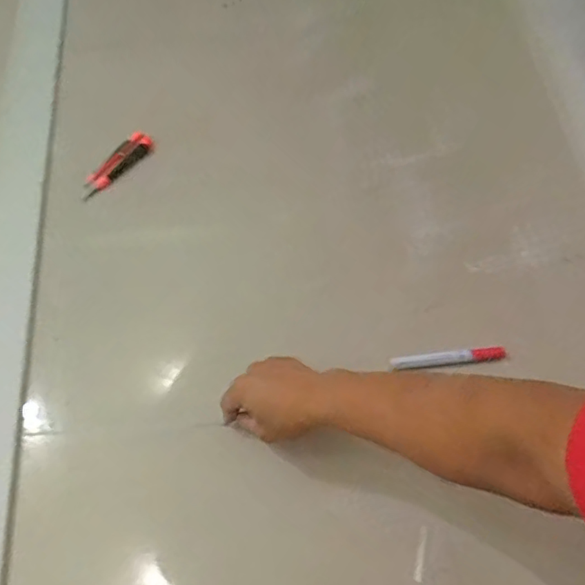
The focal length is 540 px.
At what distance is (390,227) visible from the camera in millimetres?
798

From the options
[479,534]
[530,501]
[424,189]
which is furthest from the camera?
[424,189]

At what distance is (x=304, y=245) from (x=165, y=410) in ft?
0.984

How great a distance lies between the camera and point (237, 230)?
0.818m

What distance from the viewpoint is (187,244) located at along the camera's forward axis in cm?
80.3

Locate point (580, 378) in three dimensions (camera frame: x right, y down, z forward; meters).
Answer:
(0.354, 0.106, 0.668)

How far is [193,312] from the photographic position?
2.480ft

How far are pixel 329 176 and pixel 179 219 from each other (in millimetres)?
247

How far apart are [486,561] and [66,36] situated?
44.11 inches

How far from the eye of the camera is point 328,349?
2.464ft

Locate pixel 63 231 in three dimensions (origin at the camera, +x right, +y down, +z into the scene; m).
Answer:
(-0.343, -0.092, 0.816)

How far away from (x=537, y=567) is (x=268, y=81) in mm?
869

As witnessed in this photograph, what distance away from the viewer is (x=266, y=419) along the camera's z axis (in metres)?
0.554

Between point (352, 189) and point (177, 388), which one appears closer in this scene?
point (177, 388)

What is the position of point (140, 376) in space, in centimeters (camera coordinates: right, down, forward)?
(-20.3, 11.2, 72.4)

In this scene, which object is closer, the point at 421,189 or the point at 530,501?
the point at 530,501

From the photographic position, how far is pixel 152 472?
69.5 cm

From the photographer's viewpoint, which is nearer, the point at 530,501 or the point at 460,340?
the point at 530,501

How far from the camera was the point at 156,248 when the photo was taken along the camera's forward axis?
31.80 inches

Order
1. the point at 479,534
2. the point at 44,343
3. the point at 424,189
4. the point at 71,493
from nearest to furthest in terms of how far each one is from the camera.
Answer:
the point at 479,534 → the point at 71,493 → the point at 44,343 → the point at 424,189

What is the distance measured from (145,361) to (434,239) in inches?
17.36

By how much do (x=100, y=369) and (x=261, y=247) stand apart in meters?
0.277

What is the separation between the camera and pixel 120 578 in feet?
2.090
